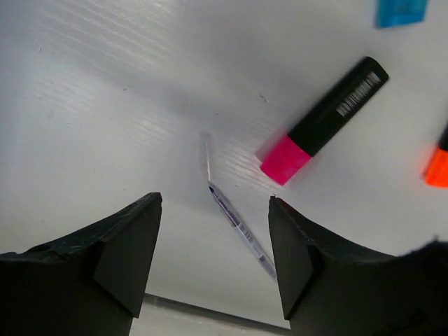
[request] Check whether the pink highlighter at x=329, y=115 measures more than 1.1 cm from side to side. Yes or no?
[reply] yes
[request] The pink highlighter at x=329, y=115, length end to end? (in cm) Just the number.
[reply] 10.4
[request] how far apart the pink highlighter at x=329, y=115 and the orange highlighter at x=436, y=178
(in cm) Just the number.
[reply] 11.7
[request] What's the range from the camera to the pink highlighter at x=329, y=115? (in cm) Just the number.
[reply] 18.9
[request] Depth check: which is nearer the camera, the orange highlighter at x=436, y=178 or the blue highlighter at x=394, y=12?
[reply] blue highlighter
